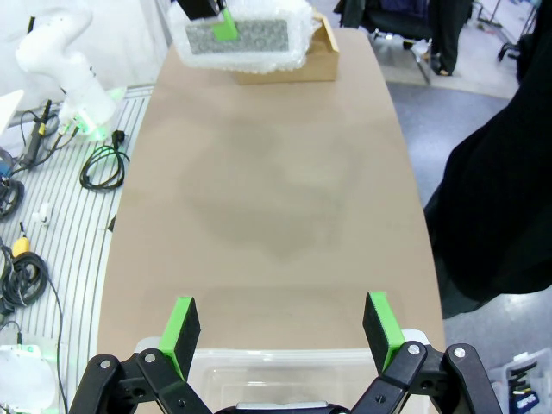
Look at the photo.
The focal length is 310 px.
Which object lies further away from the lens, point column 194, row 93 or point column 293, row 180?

point column 194, row 93

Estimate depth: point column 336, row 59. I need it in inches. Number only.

26.1

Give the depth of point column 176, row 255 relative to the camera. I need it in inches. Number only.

21.0

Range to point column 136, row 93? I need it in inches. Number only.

36.7

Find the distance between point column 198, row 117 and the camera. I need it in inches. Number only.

26.9

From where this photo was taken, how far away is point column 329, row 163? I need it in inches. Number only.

24.1

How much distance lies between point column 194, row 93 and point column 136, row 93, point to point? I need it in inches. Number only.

14.0

